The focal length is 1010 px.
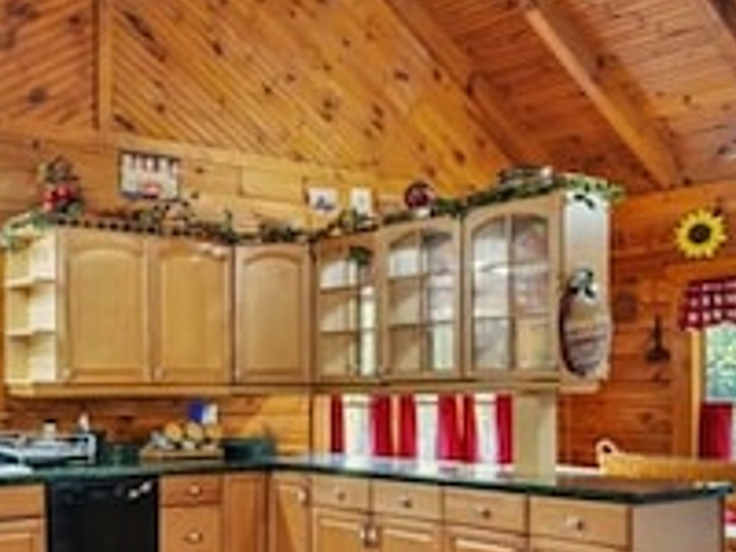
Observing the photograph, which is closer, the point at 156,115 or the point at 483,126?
the point at 156,115

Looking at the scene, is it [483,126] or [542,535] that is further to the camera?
[483,126]

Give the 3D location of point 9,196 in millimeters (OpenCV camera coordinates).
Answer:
(-1885, -442, 5137)

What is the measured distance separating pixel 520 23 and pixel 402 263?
2444 mm

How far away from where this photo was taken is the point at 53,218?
4886 mm

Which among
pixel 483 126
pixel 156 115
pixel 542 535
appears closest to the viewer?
pixel 542 535

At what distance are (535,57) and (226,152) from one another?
2364mm

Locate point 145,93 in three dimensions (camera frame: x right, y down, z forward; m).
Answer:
(-1.29, -1.06, 5.85)

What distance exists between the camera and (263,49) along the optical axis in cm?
653

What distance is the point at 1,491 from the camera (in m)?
4.14

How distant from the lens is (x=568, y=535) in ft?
14.0

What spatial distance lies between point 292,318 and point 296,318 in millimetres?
26

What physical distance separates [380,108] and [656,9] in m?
1.64

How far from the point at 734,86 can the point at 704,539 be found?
11.7 feet

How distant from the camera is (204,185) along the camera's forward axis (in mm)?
6111

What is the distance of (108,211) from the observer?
5513 mm

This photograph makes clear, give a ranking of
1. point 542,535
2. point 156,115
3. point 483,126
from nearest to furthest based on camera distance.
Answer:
1. point 542,535
2. point 156,115
3. point 483,126

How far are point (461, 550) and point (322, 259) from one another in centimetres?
203

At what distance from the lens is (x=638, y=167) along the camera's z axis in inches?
315

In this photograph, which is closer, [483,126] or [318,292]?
[318,292]

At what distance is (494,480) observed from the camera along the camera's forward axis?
15.0ft

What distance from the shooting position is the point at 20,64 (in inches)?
208

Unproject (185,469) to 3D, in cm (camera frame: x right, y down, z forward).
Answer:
(-90, 95, 493)
